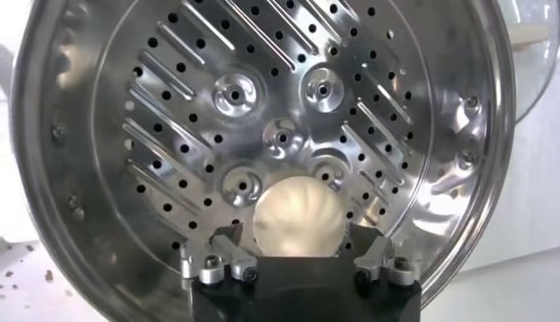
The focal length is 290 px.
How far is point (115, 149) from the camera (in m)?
0.205
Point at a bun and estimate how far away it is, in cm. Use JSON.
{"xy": [297, 218], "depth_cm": 21.5}
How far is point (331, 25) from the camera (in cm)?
22.6
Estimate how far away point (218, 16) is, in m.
0.206
